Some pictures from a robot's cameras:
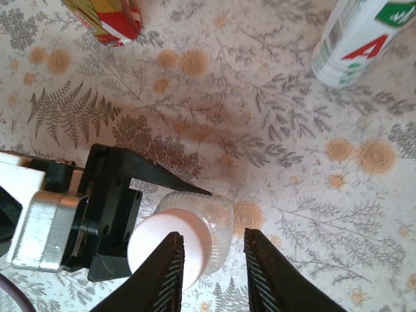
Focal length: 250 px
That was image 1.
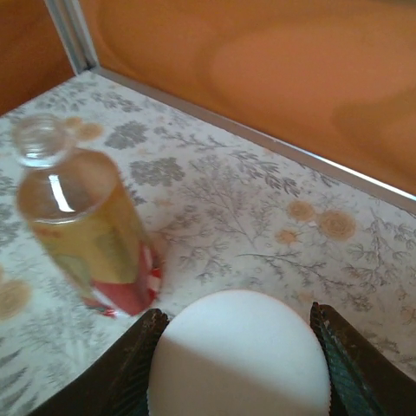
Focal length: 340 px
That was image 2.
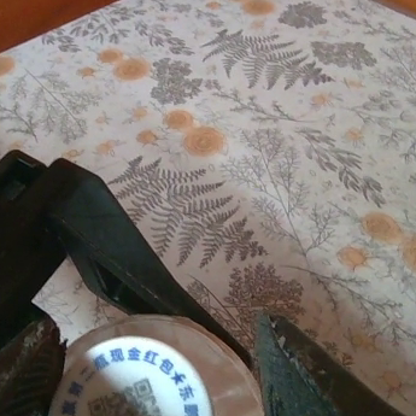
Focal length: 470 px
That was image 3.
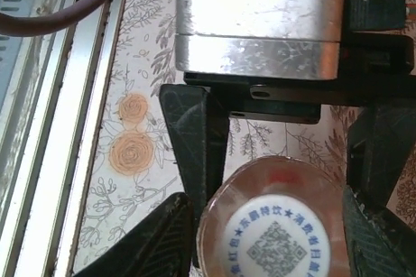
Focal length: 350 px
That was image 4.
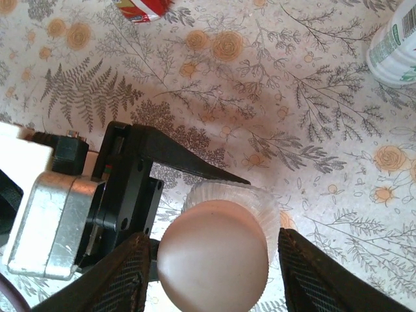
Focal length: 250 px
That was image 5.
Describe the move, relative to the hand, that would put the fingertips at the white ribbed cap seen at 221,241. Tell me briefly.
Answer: Estimate: 0.1 inches right, 0.4 inches up and 0.3 inches back.
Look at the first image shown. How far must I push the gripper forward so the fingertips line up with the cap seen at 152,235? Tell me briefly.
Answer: 0.8 inches ahead.
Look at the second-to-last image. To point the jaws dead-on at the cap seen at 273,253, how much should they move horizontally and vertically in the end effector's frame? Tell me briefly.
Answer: Shift 0.0 inches right and 0.2 inches down.
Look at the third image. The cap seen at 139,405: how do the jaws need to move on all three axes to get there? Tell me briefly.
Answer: It's 0.2 inches left, 0.0 inches down and 0.6 inches back.
